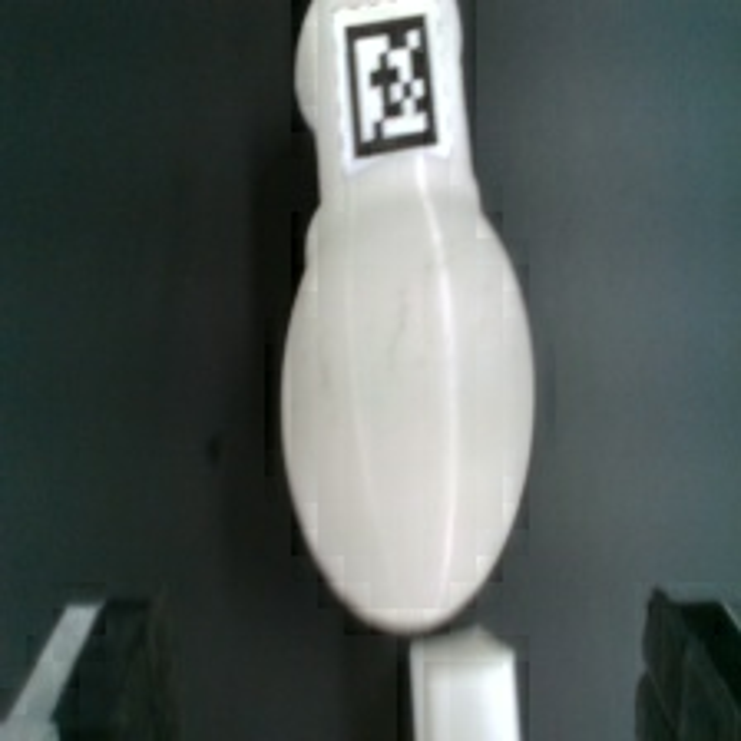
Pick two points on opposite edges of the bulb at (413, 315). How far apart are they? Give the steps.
Real size: about 5.1 cm
Opposite edges: (292, 315), (524, 315)
Apparent size = 524 - 292 = 232 px
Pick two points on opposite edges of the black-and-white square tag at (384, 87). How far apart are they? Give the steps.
Real size: about 1.8 cm
Opposite edges: (351, 90), (430, 83)
Apparent size = sqrt((430 - 351)^2 + (90 - 83)^2) = 79 px
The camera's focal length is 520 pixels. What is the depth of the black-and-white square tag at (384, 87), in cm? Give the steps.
Distance from the camera = focal length * real size / apparent size = 520 * 1.8 / 79 = 11.8 cm
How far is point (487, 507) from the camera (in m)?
0.11
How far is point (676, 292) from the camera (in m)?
0.17
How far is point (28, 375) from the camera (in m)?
0.15
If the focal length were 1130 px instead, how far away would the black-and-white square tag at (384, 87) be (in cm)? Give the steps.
Distance from the camera = focal length * real size / apparent size = 1130 * 1.8 / 79 = 25.7 cm
